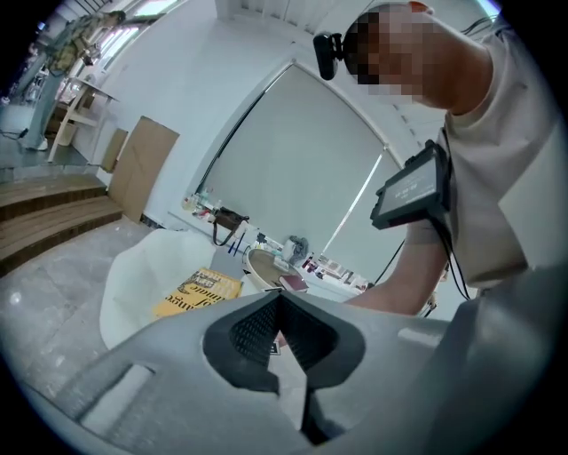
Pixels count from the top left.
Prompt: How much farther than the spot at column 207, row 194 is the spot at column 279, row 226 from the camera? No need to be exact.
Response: 1 foot

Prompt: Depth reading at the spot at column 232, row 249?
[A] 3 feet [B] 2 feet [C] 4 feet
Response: C

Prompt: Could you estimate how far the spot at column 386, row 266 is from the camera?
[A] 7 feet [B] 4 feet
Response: A

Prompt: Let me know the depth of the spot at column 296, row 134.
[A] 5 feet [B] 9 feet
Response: A

